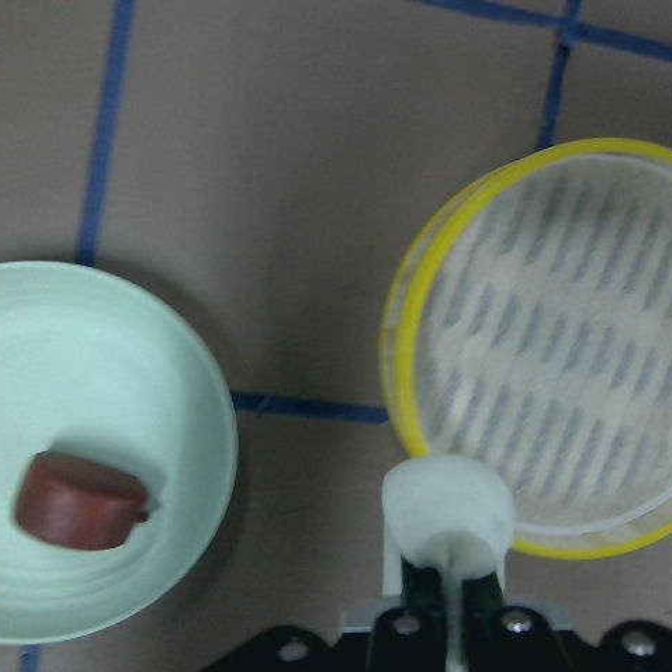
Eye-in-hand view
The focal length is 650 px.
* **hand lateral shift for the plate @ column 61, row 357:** Left: 7.1 inches.
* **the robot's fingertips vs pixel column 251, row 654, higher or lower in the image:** Higher.
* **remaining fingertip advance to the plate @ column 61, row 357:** 6.8 inches.
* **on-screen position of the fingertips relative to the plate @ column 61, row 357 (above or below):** Below.
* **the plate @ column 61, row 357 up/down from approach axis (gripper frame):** Up: 1.1 inches.
